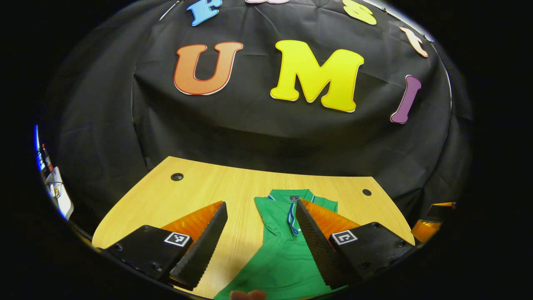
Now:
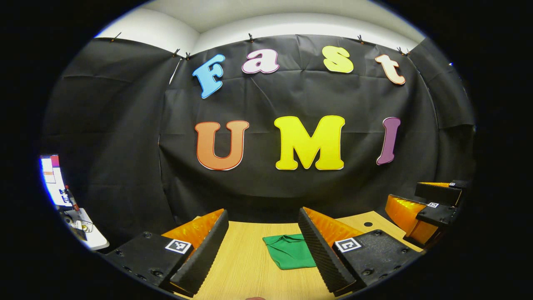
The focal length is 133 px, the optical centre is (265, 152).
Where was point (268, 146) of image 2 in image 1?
[264, 71]
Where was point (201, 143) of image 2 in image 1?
[181, 66]
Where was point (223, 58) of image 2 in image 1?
out of view
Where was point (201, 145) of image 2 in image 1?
[181, 68]
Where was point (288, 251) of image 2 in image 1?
[273, 209]
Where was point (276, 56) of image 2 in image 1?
out of view
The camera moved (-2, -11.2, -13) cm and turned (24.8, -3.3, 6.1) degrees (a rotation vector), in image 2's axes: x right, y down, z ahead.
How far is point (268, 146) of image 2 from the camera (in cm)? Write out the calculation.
In image 1: (264, 71)
Lens distortion: too large to triangulate
Depth by eye ≈ 62.7 cm
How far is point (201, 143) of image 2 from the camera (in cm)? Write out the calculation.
In image 1: (181, 66)
Lens distortion: too large to triangulate
Depth by eye ≈ 64.5 cm
